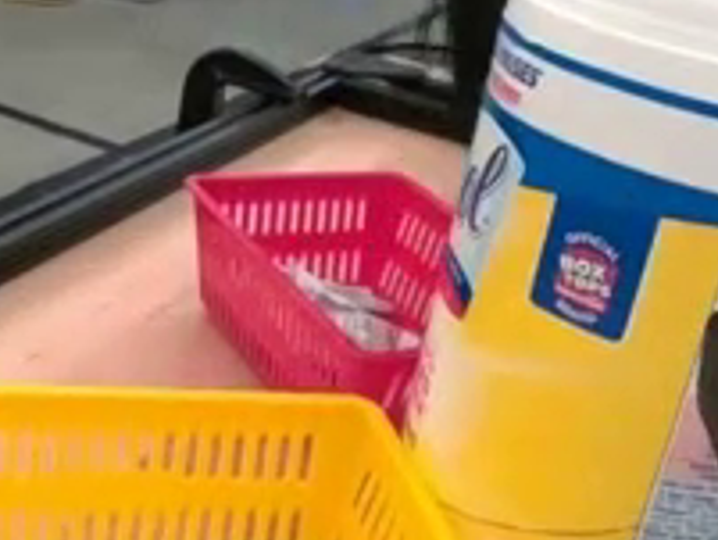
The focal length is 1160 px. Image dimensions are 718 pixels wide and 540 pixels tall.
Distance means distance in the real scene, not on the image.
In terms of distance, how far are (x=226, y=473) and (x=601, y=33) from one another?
0.17 m

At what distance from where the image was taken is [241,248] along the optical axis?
0.45 m

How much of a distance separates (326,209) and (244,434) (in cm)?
20.4

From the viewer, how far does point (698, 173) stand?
262 mm

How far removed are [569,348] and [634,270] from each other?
0.03 m

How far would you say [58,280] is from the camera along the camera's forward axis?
1.679 feet

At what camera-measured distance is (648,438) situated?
29.1 cm

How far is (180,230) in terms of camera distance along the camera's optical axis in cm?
58.4

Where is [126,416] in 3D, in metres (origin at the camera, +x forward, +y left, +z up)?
(0.334, 0.068, -0.042)

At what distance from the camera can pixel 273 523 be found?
362 mm

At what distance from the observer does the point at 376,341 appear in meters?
0.50

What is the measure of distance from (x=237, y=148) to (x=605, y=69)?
1.448 ft

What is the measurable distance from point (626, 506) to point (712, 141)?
0.10 meters

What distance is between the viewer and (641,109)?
0.26 meters

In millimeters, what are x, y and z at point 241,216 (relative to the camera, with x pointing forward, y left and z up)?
(513, 54, 24)

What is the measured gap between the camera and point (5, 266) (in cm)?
49.9

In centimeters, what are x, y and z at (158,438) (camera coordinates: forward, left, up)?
(33.9, 5.9, -4.9)
